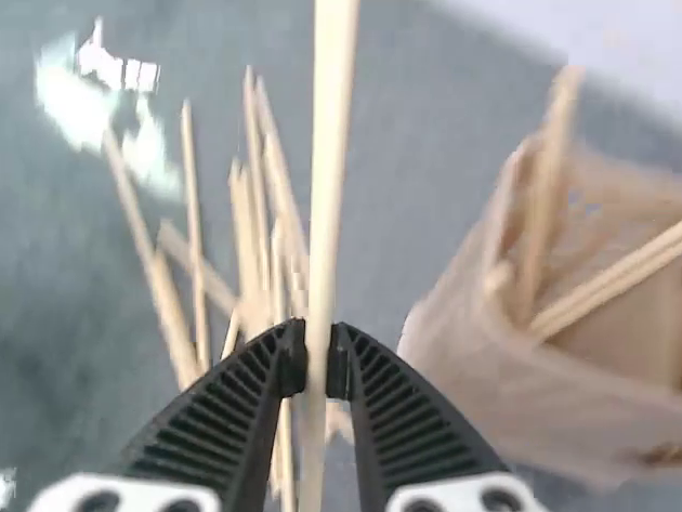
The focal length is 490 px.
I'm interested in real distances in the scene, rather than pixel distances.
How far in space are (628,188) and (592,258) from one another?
4.7 centimetres

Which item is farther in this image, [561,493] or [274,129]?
[274,129]

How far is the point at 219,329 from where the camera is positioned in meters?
0.291

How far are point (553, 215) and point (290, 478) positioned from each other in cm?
18.6

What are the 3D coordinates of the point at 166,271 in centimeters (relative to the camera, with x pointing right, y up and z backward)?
(-10.7, -0.9, -30.4)

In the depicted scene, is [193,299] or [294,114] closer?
[193,299]

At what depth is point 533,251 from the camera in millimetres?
214

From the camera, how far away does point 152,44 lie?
374 mm

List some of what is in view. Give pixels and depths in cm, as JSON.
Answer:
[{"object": "wooden basket", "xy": [560, 365], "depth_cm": 14.5}]

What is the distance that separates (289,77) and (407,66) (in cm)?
9.4

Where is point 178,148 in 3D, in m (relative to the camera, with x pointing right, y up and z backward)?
(-0.112, 0.074, -0.340)

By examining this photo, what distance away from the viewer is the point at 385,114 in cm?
36.6

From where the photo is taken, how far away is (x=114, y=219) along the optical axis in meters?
0.315

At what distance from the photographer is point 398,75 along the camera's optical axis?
383mm

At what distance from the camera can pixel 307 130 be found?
1.165 ft

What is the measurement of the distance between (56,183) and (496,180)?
29.7 centimetres

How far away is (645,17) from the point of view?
34.8 cm

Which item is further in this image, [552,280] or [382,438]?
[552,280]
